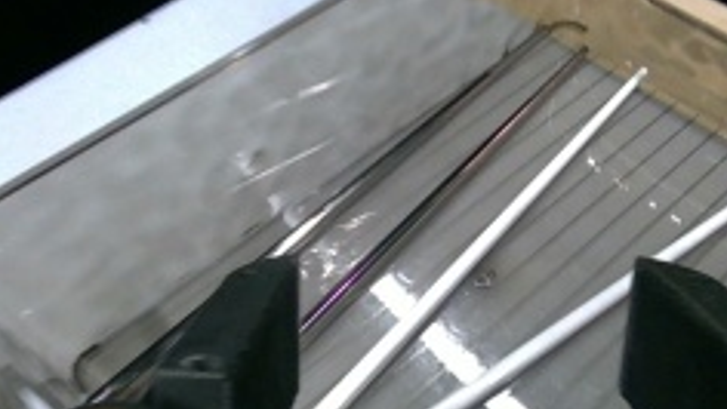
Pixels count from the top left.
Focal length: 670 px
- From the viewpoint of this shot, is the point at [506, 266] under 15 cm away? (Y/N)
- N.
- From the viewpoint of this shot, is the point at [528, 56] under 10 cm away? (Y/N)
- N.
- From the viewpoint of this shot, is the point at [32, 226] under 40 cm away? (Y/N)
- Y.
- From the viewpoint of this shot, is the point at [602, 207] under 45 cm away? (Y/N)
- Y.
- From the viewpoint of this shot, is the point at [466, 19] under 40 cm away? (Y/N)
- Y.
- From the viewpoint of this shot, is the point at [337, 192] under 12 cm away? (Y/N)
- N.
